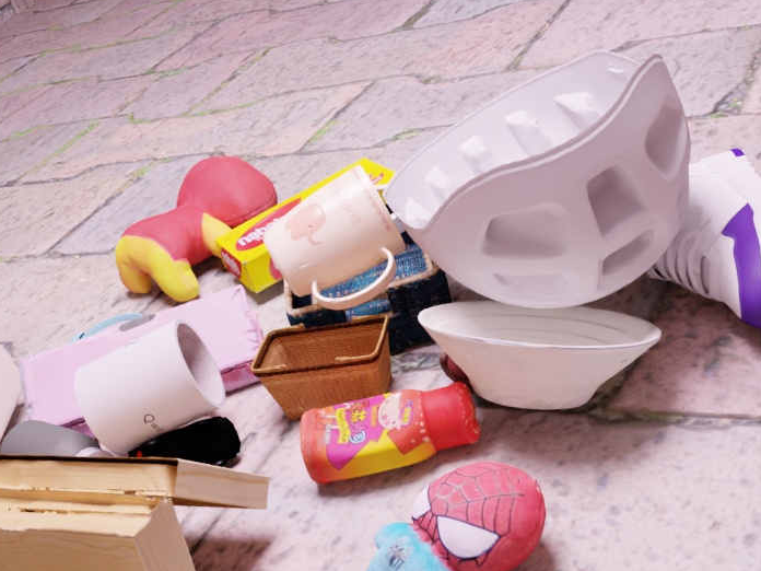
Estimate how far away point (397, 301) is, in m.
0.92
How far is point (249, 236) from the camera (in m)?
1.07
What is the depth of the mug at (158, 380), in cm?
86.5
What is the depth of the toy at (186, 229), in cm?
116.7
